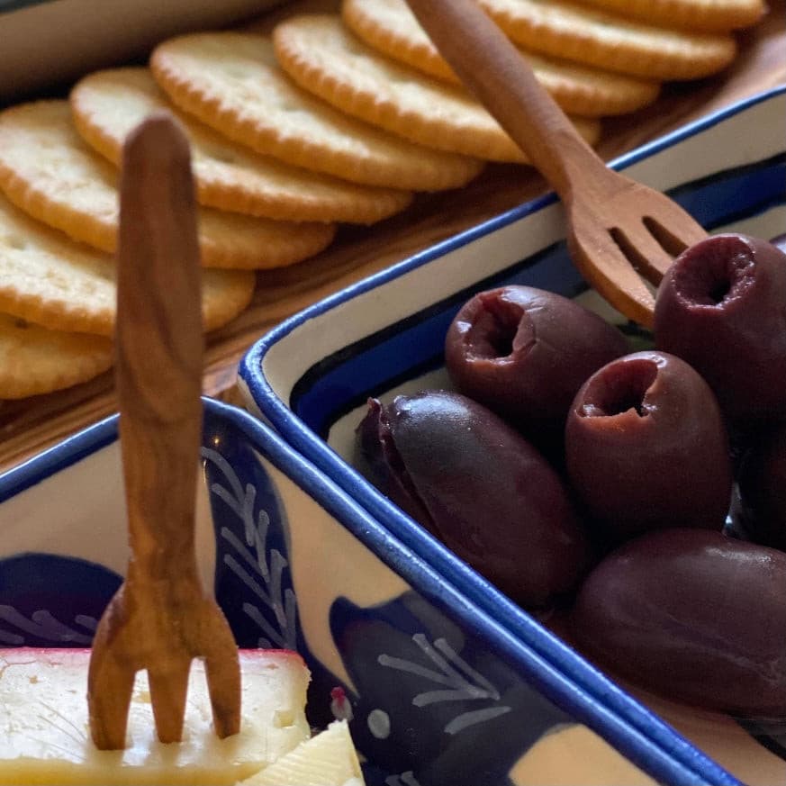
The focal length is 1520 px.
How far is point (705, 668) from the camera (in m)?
0.143
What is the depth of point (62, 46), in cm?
24.5
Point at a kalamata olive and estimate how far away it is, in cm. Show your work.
Location: (476, 492)
Opposite edges: (372, 400), (577, 580)
Size in pixels = sqrt((577 - 372)^2 + (580 - 400)^2) = 273 px
Actual size: about 2.8 cm
Distance = focal length * actual size / size in pixels = 1520 * 2.8 / 273 = 15.6 cm
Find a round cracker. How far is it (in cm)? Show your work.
Location: (223, 159)
Opposite edges: (72, 94), (374, 221)
Size in pixels = sqrt((374 - 72)^2 + (221 - 94)^2) = 328 px
Actual size: about 4.8 cm
Distance = focal length * actual size / size in pixels = 1520 * 4.8 / 328 = 22.2 cm
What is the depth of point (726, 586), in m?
0.143
